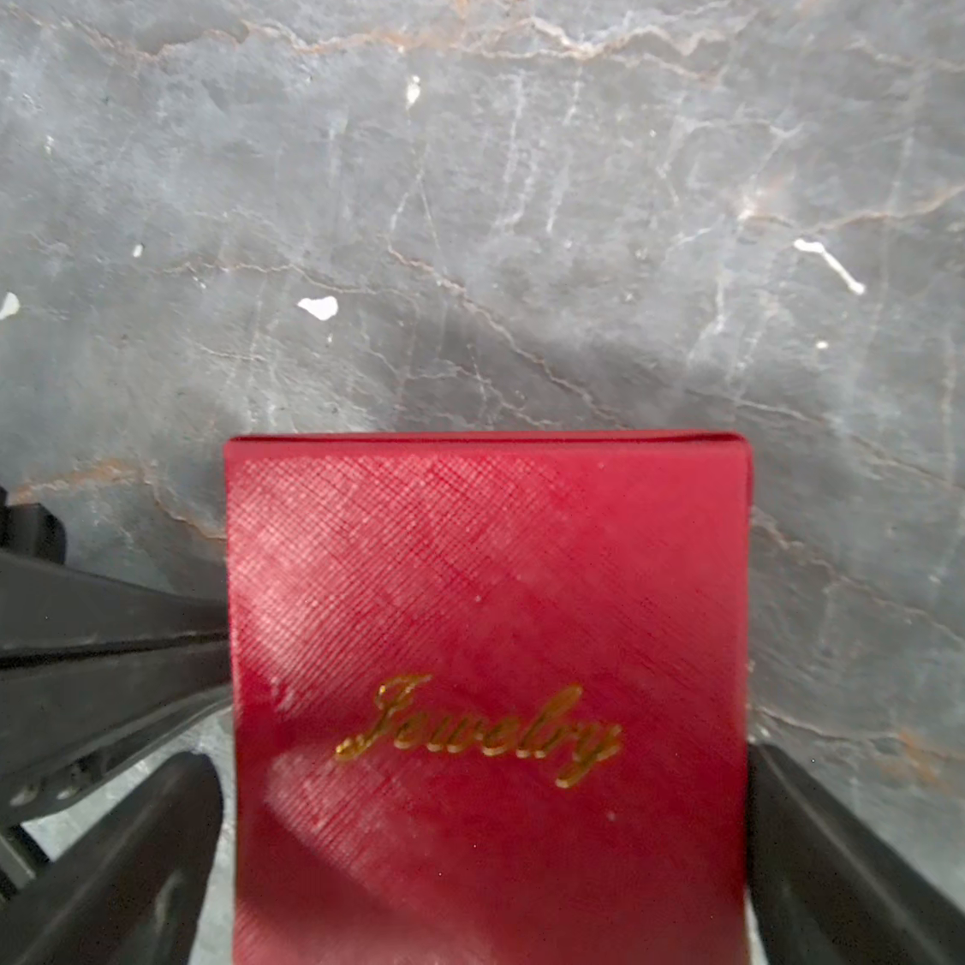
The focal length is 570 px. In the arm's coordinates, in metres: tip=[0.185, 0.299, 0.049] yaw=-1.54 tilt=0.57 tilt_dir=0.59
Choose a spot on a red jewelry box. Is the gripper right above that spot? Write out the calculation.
Red jewelry box: at (486, 615)
Where the gripper would land: (476, 777)
Gap right in the picture ≈ 0.003 m
Gap up in the picture ≈ 0.027 m
Picture right, in the arm's axes = (cos(yaw), sin(yaw)) = (cos(-1.54), sin(-1.54)) = (0.031, -1.000)
Picture up, in the arm's axes = (-sin(yaw), cos(yaw)) = (1.000, 0.031)
Move = gap right × picture right + gap up × picture up = 0.003 × (0.031, -1.000) + 0.027 × (1.000, 0.031) = (0.027, -0.002) m
New position = tip + move = (0.185, 0.299) + (0.027, -0.002) = (0.212, 0.297) m
Length of the move = √(0.027² + (-0.002)²) = 0.027 m
Lined up (within 0.02 m)? 0.027 ≥ 0.02, so no
